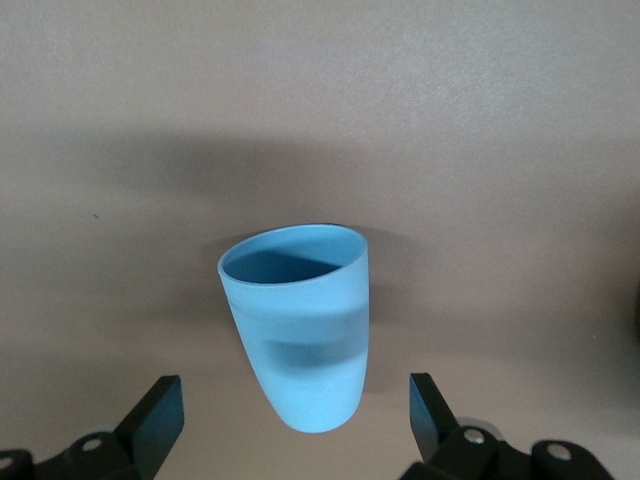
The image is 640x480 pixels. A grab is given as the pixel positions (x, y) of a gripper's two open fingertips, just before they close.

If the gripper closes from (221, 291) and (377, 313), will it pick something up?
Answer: Yes

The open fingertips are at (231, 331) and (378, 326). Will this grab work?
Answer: Yes

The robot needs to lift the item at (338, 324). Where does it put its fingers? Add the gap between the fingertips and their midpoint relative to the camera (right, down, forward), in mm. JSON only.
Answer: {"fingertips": [[234, 342], [384, 326]], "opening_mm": 90, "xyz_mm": [-9, 55, 229]}

